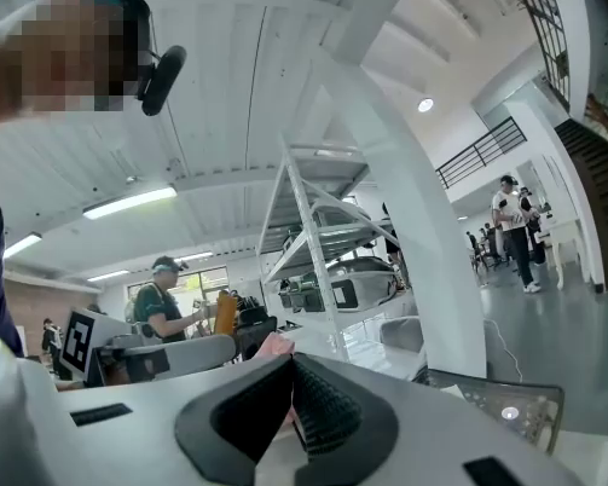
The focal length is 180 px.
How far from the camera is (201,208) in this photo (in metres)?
2.686

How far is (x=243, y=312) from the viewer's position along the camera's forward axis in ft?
5.720

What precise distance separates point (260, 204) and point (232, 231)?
1004mm

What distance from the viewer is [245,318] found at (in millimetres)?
1732

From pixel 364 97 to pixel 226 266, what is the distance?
14.683ft

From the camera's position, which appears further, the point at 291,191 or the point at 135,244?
the point at 135,244

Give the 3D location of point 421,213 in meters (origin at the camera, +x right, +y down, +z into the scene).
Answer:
(0.500, -0.134, 0.714)

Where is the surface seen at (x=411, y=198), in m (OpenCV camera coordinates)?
(0.474, -0.201, 0.746)

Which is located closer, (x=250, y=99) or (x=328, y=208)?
(x=328, y=208)

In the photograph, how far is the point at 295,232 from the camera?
50.26 inches

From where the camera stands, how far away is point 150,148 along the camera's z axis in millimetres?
1377

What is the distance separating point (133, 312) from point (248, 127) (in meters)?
1.914

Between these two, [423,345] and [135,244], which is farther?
[135,244]

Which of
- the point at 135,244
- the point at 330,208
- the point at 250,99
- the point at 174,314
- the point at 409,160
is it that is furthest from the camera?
the point at 135,244

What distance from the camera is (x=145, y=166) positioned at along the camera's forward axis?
1526mm

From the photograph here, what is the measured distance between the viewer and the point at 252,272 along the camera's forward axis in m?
4.563

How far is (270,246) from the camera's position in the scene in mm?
2188

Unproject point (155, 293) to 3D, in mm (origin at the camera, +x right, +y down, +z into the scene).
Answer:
(-1107, 353, 1094)

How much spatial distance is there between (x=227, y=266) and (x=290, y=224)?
3.322 metres

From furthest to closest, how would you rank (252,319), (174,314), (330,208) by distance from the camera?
(252,319), (174,314), (330,208)

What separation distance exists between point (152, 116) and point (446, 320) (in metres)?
2.395

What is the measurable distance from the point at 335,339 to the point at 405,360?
0.612 m

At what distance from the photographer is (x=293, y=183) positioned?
0.819 m
